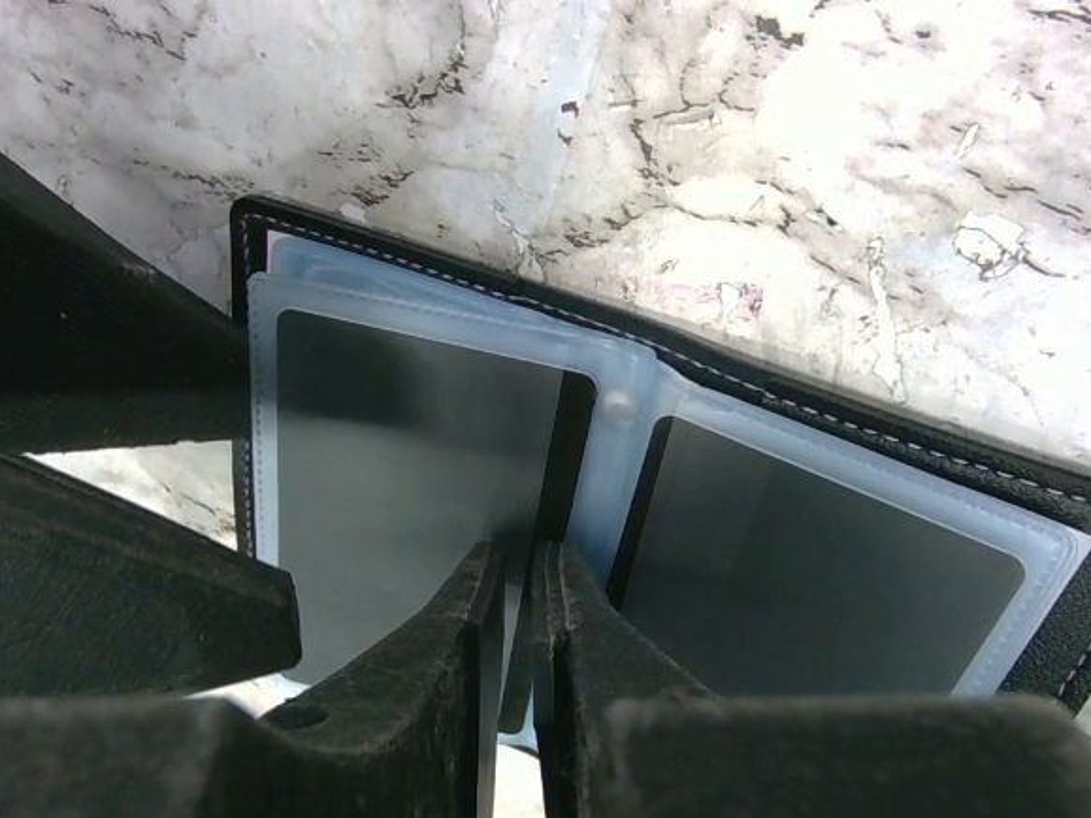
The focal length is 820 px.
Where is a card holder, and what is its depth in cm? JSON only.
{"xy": [841, 551], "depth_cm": 11.9}
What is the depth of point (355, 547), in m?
0.156
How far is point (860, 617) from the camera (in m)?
0.122
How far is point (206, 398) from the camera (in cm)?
14.5
